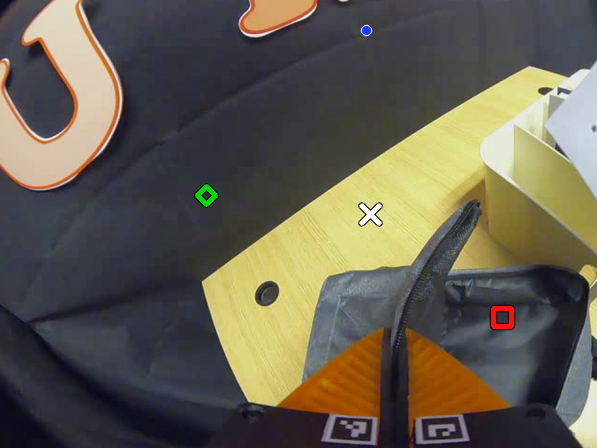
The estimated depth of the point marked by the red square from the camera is 289 mm.
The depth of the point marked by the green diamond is 505 mm.
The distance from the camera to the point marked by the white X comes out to 564 mm.
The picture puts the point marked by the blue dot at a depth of 395 mm.
